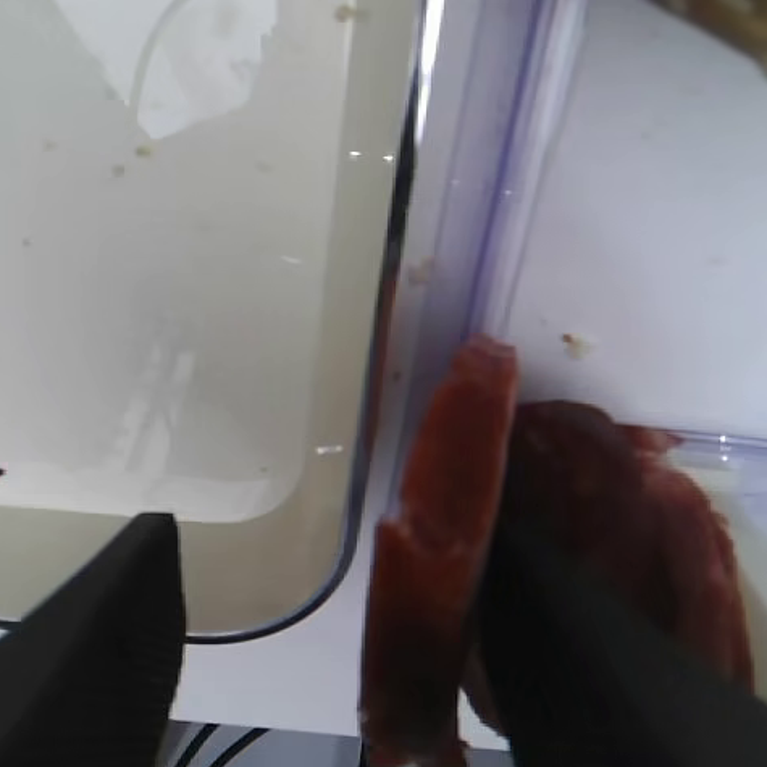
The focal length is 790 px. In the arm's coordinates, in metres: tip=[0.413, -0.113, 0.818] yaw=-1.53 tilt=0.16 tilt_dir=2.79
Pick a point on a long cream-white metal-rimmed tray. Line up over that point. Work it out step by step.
Long cream-white metal-rimmed tray: pixel (146, 183)
Where the gripper would land: (347, 406)
Gap right in the image ≈ -0.036 m
Gap up in the image ≈ 0.046 m
Image right, in the arm's axes = (cos(yaw), sin(yaw)) = (cos(-1.53), sin(-1.53)) = (0.041, -0.999)
Image up, in the arm's axes = (-sin(yaw), cos(yaw)) = (0.999, 0.041)
Move = gap right * image right + gap up * image up = -0.036 * (0.041, -0.999) + 0.046 * (0.999, 0.041) = (0.044, 0.038) m
Target = tip + move = (0.413, -0.113) + (0.044, 0.038) = (0.457, -0.075) m
Length of the move = sqrt(0.044^2 + 0.038^2) = 0.058 m
Lined up before the move (within 0.02 m)? 0.058 >= 0.02, so no
